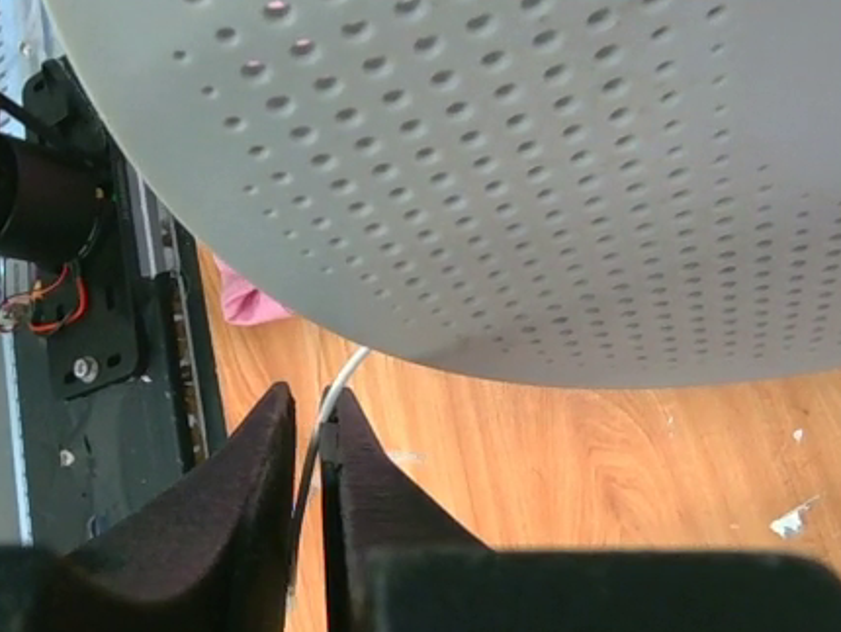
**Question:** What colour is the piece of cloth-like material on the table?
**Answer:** Pink.

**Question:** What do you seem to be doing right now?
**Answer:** My gripper seems to be at a thin pale cord or strip beside a large perforated object, perhaps to grasp or move it, but the exact task isn't clear.

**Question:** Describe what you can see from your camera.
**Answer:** A large, pale grey curved object covered in rows of small holes fills the upper part of the view, above a wood-grain surface with a few whitish scraps on it. Dark gripper fingers reach up from the bottom, with a thin pale cord or strip running by them. On the left there is a dark metal frame with a black cylindrical part and some red and orange wires.

**Question:** How far the fingers are from the spot at column 622, row 104 in mm? Number only.
**Answer:** 85

